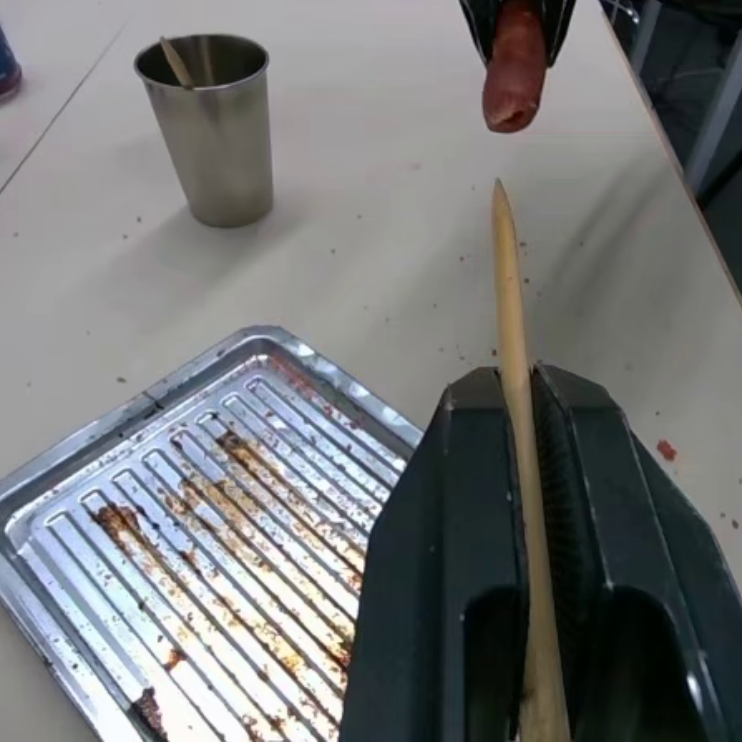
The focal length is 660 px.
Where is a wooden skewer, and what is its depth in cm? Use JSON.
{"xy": [548, 701], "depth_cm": 6.6}
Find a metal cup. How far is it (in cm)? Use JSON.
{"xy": [213, 123], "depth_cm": 32.1}
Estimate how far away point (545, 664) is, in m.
0.07
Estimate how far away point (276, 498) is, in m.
0.24
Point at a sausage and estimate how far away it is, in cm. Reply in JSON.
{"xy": [520, 52], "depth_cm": 16.8}
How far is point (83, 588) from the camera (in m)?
0.21
